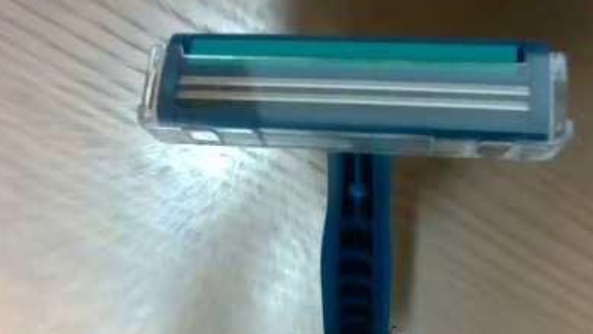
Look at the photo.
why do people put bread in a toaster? to make it warm, brown and crispy.
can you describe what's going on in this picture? it's a close-up of a blue disposable razor with a clear plastic cover over its head. the handle points toward the bottom of the photo. there's a blurry, light wood-look surface behind it with a bright shiny patch on the left.
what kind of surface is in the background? a light, wood-grain surface
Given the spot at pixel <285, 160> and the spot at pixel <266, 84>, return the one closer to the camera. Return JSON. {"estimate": "spot at pixel <266, 84>"}
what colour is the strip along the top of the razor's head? teal green
